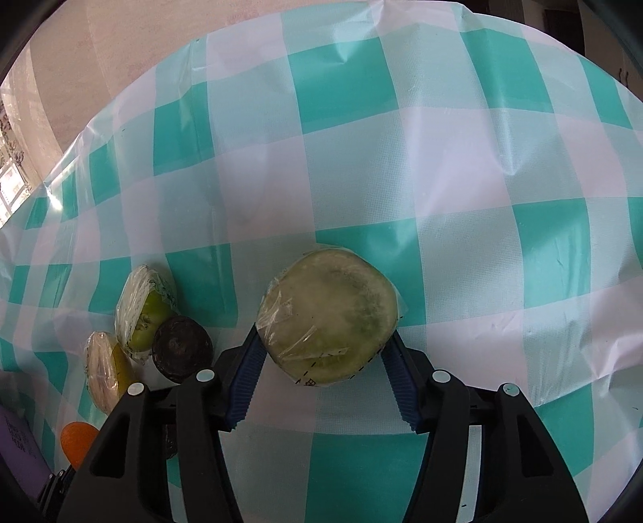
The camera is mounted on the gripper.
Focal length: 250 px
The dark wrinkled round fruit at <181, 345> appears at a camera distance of 12.0 cm.
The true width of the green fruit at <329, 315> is 5.8 cm.
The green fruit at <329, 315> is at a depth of 9.8 cm.
